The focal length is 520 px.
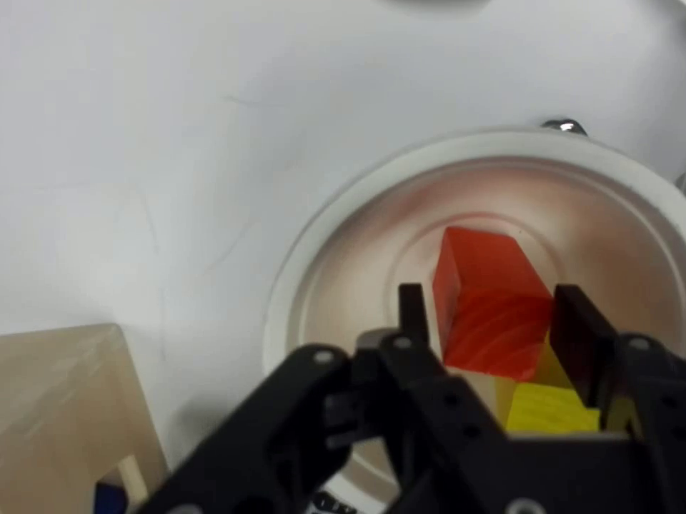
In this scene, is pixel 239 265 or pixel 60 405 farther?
pixel 239 265

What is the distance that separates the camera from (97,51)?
0.20 m

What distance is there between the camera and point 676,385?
0.314ft

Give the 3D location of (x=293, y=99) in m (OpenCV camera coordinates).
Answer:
(-0.018, -0.060, 0.203)

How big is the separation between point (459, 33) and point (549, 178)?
0.07m

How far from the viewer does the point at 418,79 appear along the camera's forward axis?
19.6 cm

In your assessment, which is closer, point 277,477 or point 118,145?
point 277,477

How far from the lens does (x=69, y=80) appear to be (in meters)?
0.21

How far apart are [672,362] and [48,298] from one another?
0.24 metres

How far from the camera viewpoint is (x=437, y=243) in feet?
0.69

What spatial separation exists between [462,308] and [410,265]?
0.07m

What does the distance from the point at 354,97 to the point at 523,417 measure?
12.9 centimetres

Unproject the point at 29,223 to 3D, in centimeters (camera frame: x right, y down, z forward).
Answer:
(-12.8, -1.4, 22.9)

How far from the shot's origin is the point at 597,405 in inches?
5.13

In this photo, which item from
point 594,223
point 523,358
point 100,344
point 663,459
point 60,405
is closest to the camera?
point 663,459

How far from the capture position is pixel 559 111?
0.639 ft

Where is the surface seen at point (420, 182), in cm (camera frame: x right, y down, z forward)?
(2.5, -2.4, 16.5)

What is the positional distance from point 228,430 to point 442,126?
0.14 m

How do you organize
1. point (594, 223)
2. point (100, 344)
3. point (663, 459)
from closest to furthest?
point (663, 459) < point (594, 223) < point (100, 344)

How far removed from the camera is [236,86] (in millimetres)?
203

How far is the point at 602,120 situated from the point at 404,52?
0.08 meters

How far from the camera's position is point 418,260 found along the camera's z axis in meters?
0.21
